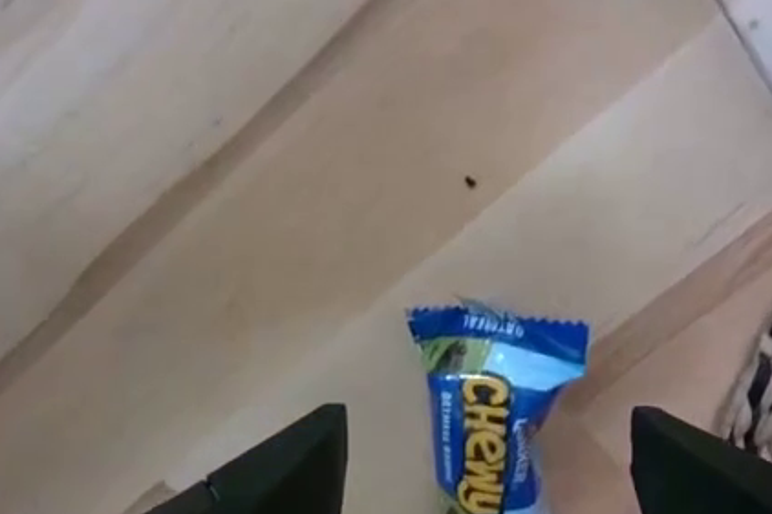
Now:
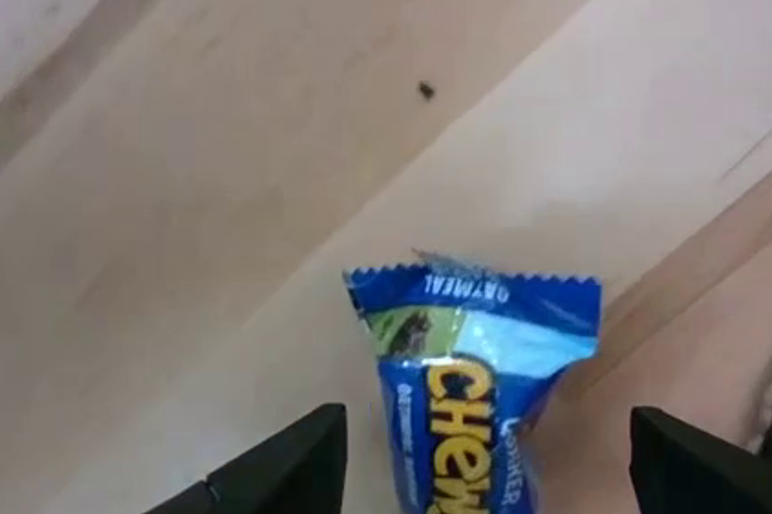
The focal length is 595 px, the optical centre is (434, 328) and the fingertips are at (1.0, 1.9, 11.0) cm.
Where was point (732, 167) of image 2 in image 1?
[701, 238]
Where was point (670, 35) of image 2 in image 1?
[652, 146]
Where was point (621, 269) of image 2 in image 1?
[611, 314]
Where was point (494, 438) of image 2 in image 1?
[508, 433]
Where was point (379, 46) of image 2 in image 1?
[439, 149]
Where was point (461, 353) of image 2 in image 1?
[488, 372]
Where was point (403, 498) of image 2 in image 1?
[440, 475]
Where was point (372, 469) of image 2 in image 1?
[417, 455]
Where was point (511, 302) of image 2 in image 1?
[525, 337]
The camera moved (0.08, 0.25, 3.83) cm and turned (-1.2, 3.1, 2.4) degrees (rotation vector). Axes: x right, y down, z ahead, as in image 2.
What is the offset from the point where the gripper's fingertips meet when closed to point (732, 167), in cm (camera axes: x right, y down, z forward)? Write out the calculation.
Same point in image 1: (701, 238)
Lens distortion: small
Corrected for the turn = (701, 238) rotated by (1.2, -3.1, -2.4) degrees = (660, 217)
Shift in x = 660 - 732 = -72 px
Pixels from centre = 660 - 434 = 226 px
Depth = (focal length * move right - pixels from centre * move ahead) / shift = (595 * 0.08 - 226 * 3.83) / (-72) = (47.6 - 865.58) / (-72) = -817.98 / (-72) = 11.4 cm
Right of the camera = (x - centre x) * depth / focal length = (732 - 434) * 11.4 / 595 = 5.7 cm
Down from the camera = (y - centre y) * depth / focal length = (167 - 328) * 11.4 / 595 = -3.1 cm
Offset = (right, down, depth) - fingertips = (5.7, -3.1, 11.4) - (1.0, 1.9, 11.0) = (4.7, -5.0, 0.4) cm
Between the fingers? no
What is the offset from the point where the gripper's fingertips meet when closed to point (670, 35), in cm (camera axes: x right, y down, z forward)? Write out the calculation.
Same point in image 1: (652, 146)
Lens distortion: small
Corrected for the turn = (652, 146) rotated by (1.2, -3.1, -2.4) degrees = (610, 127)
Shift in y = 127 - 35 = 92 px
Pixels from centre = 127 - 328 = -201 px
Depth = (focal length * move down - pixels from centre * move ahead) / shift = (595 * 0.25 - (-201) * 3.83) / 92 = (148.75 - (-769.83)) / 92 = 918.58 / 92 = 10.0 cm
Right of the camera = (x - centre x) * depth / focal length = (670 - 434) * 10.0 / 595 = 4.0 cm
Down from the camera = (y - centre y) * depth / focal length = (35 - 328) * 10.0 / 595 = -4.9 cm
Offset = (right, down, depth) - fingertips = (4.0, -4.9, 10.0) - (1.0, 1.9, 11.0) = (3.0, -6.8, -1.0) cm
Between the fingers? no
